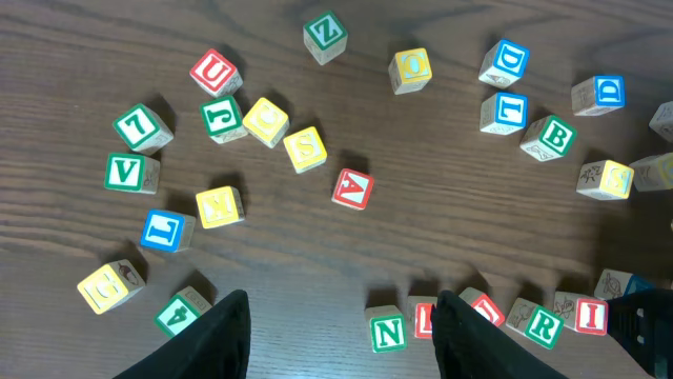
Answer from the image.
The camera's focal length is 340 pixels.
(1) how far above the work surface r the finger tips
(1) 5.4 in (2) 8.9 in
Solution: 2
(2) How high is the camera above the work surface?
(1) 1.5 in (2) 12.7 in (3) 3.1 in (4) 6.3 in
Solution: 2
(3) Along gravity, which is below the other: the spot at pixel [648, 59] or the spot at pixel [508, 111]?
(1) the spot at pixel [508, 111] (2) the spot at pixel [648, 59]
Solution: 2
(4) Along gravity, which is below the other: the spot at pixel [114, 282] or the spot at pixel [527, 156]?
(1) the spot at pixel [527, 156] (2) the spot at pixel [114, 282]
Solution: 1
